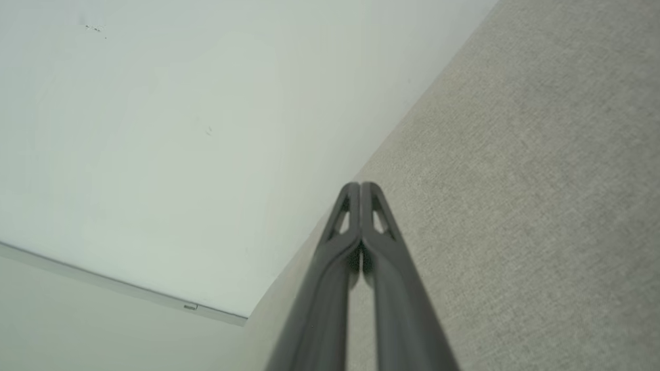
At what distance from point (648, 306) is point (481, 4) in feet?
1.760

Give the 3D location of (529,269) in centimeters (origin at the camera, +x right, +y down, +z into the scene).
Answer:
(10.8, 4.6, 16.6)

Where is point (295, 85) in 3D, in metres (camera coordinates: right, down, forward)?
(-0.066, -0.189, 0.607)

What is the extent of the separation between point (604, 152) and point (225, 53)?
58.3 cm

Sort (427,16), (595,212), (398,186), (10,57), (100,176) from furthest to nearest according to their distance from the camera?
(100,176) > (10,57) > (427,16) > (398,186) > (595,212)

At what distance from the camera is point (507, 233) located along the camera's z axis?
0.187m

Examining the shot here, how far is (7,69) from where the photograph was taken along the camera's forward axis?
2.069 ft

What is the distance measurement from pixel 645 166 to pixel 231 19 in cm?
58.7

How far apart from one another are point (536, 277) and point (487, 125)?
13.0cm

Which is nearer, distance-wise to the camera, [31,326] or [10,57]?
[10,57]

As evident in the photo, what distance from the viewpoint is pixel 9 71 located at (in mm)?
633

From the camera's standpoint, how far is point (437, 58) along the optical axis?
0.559 m

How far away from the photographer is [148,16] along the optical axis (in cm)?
55.6

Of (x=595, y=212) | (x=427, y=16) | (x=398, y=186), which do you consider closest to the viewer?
(x=595, y=212)

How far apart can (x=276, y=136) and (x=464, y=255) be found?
526mm

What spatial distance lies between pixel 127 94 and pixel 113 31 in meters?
0.116

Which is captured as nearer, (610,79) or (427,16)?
(610,79)

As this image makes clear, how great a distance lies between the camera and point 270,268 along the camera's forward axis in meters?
0.925

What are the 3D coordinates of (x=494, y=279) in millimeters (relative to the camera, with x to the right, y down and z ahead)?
(97, 55, 183)

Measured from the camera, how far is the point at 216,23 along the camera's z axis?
0.553 m

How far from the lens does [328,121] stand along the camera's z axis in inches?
25.44

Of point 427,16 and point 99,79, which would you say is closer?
point 427,16

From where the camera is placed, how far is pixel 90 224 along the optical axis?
2.793ft
